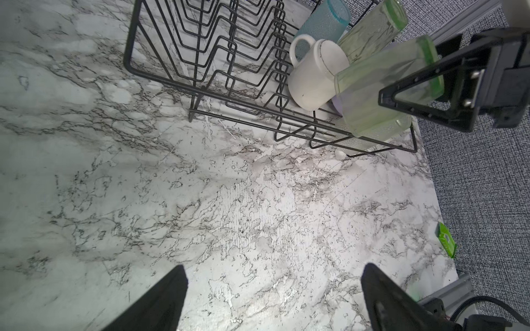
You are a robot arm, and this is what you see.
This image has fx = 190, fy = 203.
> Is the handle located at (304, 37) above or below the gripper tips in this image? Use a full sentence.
The handle located at (304, 37) appears above the gripper tips in the image.
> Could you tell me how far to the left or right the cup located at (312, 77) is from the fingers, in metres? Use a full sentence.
To line the gripper up with the cup located at (312, 77), it needs to move 0.067 m right.
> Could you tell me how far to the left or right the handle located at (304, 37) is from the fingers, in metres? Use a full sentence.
To line the gripper up with the handle located at (304, 37), it needs to move 0.056 m right.
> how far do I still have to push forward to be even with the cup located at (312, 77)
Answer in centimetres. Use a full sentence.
Along where the gripper points, the separation between its tips and the cup located at (312, 77) is 26.8 cm.
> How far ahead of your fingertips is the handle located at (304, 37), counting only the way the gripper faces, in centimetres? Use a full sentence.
Along the gripper's pointing direction, the handle located at (304, 37) lies ahead of the fingertips by 30.0 cm.
